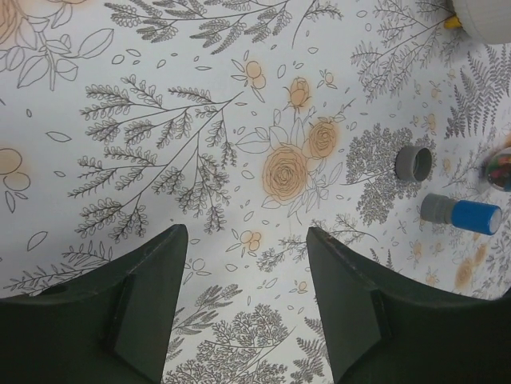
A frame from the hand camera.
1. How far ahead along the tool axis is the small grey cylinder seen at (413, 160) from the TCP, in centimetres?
Around 11.4cm forward.
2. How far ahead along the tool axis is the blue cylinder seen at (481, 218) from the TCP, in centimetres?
Around 7.9cm forward.
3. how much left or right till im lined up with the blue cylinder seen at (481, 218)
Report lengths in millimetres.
206mm to the right.
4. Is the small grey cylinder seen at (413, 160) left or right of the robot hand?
I'd say right.
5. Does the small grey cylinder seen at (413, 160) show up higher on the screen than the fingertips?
Yes.
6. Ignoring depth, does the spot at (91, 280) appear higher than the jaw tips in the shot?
No.
